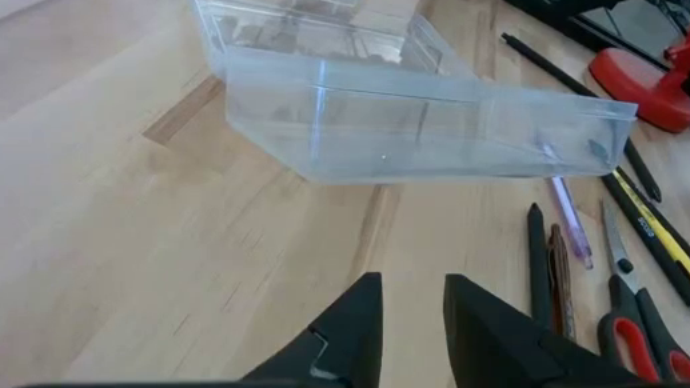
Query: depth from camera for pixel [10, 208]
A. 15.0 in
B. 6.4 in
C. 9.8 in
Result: B. 6.4 in
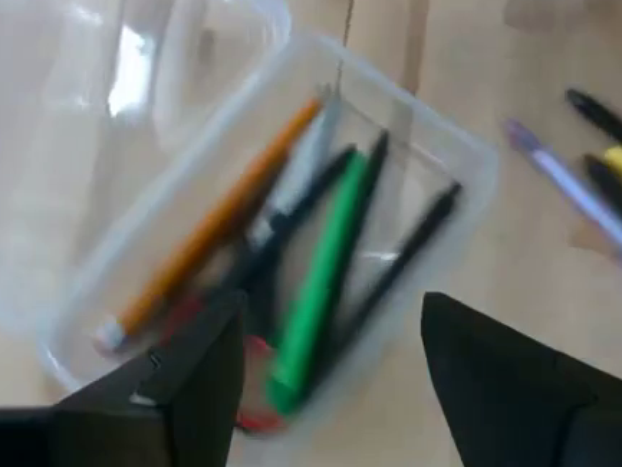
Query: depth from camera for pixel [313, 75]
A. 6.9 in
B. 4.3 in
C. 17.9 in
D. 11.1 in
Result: D. 11.1 in
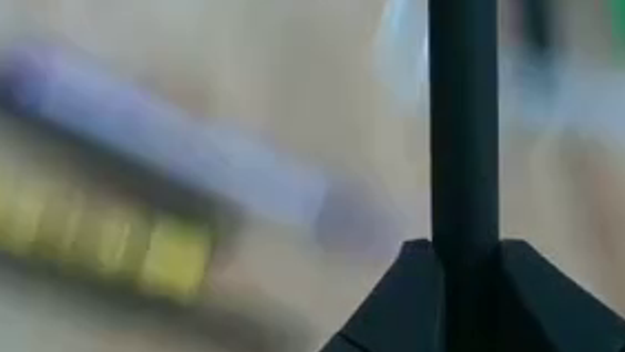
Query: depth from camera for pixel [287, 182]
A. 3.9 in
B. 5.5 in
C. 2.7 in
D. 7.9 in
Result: D. 7.9 in
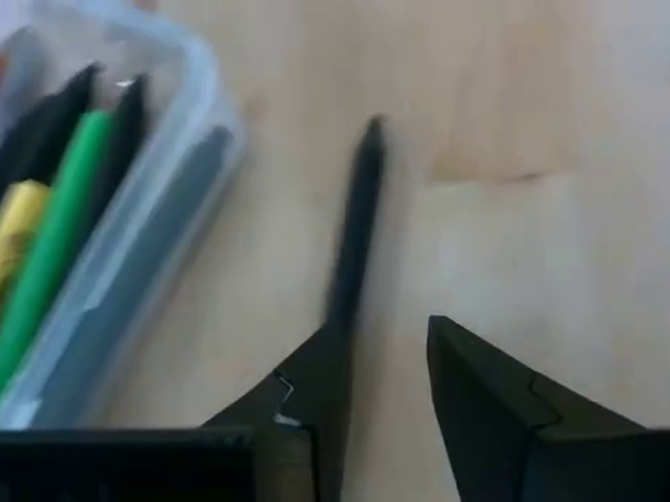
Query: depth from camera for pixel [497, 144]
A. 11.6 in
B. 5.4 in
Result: B. 5.4 in
